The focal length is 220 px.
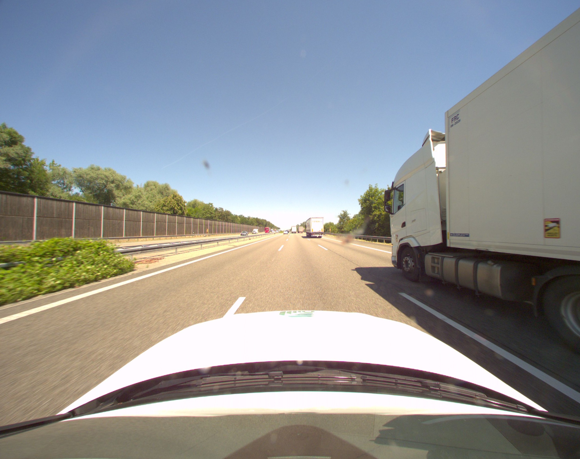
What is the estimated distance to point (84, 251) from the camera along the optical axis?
7.60m

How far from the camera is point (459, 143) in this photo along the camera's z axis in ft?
14.3

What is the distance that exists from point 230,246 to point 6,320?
58.8 ft

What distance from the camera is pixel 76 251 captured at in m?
7.27

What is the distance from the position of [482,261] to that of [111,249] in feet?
37.4

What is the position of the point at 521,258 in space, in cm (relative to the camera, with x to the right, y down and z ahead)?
(416, 54, 397)

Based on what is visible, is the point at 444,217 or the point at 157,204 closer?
the point at 444,217

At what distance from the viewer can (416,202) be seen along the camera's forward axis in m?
6.11

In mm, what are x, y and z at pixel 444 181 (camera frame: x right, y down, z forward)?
(3326, -1023, 4810)

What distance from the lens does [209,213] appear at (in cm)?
7338

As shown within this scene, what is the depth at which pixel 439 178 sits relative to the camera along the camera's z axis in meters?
4.99

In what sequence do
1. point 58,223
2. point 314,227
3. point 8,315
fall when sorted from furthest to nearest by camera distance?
point 314,227
point 58,223
point 8,315

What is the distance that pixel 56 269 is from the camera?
20.8 feet

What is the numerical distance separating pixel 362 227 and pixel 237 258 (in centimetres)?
3340

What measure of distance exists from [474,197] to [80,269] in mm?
10363

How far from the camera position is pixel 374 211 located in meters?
34.1

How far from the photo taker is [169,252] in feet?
49.8

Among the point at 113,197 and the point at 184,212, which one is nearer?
the point at 184,212

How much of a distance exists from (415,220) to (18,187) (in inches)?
1992

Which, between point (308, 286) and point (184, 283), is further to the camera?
point (184, 283)

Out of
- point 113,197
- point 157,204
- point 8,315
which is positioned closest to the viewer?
point 8,315

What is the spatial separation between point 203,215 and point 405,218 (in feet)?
244

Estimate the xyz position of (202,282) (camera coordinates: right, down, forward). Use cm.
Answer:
(-274, 160, 648)
